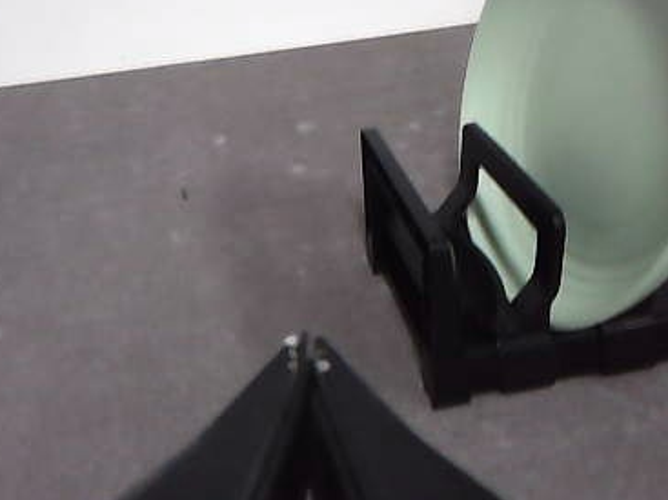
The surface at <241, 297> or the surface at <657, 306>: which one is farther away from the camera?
The surface at <241, 297>.

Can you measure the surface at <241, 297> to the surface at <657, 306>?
19.6 cm.

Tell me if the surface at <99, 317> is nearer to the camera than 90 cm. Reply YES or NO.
YES.

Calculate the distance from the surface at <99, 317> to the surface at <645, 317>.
25.6 cm.

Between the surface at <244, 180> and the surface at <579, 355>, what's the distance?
26.3 cm.

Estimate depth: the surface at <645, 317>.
34.8 cm.

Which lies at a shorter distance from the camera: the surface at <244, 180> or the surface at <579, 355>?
The surface at <579, 355>.

